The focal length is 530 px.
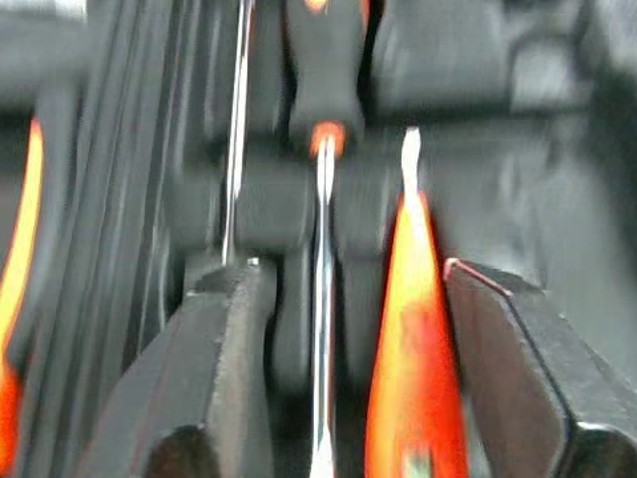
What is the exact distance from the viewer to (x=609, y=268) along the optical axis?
0.388 ft

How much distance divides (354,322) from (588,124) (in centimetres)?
7.8

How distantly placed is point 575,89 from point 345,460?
106mm

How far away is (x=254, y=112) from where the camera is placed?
0.141 m

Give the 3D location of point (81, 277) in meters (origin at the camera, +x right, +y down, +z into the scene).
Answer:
(-0.052, 0.009, 0.115)

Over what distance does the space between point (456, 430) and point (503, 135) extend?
7.6 centimetres

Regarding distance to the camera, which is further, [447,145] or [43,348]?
[447,145]

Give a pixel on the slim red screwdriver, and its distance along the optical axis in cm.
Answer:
(412,353), 9.6 cm

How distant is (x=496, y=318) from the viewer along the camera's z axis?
0.083m

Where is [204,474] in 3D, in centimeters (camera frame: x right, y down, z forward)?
(-1.4, 2.9, 6.3)

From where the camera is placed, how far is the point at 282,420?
0.340 ft

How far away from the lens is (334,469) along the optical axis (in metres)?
0.095

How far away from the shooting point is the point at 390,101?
0.136 metres

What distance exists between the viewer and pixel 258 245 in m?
0.118

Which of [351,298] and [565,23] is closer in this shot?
[351,298]

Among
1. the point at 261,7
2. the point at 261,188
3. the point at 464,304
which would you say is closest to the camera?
the point at 464,304

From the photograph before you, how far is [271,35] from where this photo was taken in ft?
0.509

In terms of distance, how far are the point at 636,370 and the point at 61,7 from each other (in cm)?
19.2
